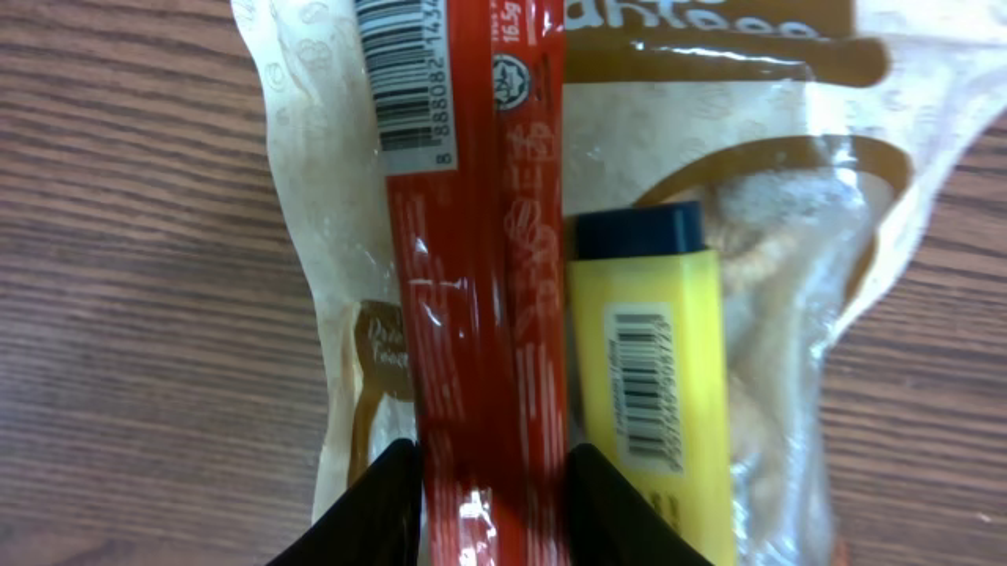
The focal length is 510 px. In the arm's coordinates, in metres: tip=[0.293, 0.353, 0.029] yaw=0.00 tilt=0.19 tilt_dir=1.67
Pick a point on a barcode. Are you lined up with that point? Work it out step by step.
Barcode: at (414, 156)
Spot straight below the gripper: (497, 467)
Offset right in the image ≈ -0.014 m
Offset up in the image ≈ 0.056 m
Image right, in the arm's axes = (cos(yaw), sin(yaw)) = (cos(0.00), sin(0.00)) = (1.000, 0.000)
Image up, in the arm's axes = (-sin(yaw), cos(yaw)) = (0.000, 1.000)
Move = offset right × image right + offset up × image up = -0.014 × (1.000, 0.000) + 0.056 × (0.000, 1.000) = (-0.014, 0.056) m
New position = tip + move = (0.293, 0.353) + (-0.014, 0.056) = (0.279, 0.409) m
Distance to move = √((-0.014)² + 0.056²) = 0.058 m
Lined up (within 0.02 m)? 0.058 ≥ 0.02, so no
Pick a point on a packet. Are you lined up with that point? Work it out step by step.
Packet: at (771, 109)
Spot straight below the gripper: (497, 467)
Offset right in the image ≈ 0.055 m
Offset up in the image ≈ 0.067 m
Image right, in the arm's axes = (cos(yaw), sin(yaw)) = (cos(0.00), sin(0.00)) = (1.000, 0.000)
Image up, in the arm's axes = (-sin(yaw), cos(yaw)) = (0.000, 1.000)
Move = offset right × image right + offset up × image up = 0.055 × (1.000, 0.000) + 0.067 × (0.000, 1.000) = (0.055, 0.067) m
New position = tip + move = (0.293, 0.353) + (0.055, 0.067) = (0.348, 0.420) m
Distance to move = √(0.055² + 0.067²) = 0.087 m
Lined up (within 0.02 m)? 0.087 ≥ 0.02, so no
